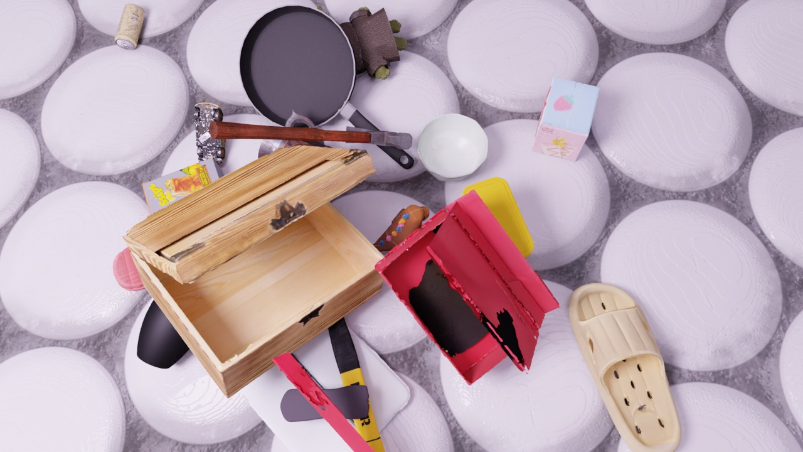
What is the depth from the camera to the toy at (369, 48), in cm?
102.9
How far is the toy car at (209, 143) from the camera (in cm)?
99.6
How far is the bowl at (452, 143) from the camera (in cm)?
95.9
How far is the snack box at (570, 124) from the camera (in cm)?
95.0
